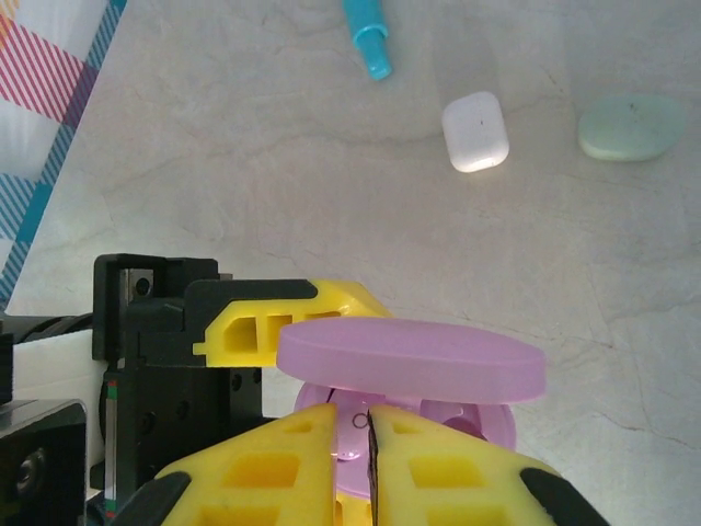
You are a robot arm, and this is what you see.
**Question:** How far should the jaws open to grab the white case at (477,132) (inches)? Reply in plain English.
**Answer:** I'd put it at 1.8 inches.

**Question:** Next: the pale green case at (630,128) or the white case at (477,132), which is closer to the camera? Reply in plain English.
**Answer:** That would be the pale green case.

